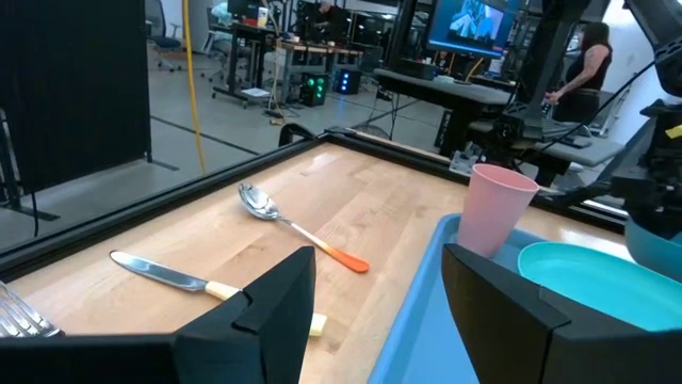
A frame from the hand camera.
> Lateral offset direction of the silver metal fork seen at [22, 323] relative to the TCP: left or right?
left
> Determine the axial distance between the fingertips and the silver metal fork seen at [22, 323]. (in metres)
0.093 m
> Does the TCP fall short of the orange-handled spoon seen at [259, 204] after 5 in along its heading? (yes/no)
yes
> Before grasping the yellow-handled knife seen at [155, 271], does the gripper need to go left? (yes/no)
yes
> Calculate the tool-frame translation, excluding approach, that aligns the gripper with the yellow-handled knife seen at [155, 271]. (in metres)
left 0.179 m and down 0.113 m
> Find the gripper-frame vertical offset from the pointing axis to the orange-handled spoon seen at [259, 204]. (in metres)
down 0.105 m
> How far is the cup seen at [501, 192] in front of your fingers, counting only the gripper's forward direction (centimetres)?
28.7 cm
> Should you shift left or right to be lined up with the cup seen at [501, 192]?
right
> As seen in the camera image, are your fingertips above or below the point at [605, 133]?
below
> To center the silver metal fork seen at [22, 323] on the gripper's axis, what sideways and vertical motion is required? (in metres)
left 0.231 m and down 0.107 m
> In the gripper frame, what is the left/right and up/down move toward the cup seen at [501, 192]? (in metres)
right 0.175 m and down 0.080 m
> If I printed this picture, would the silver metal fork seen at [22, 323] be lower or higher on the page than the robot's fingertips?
lower
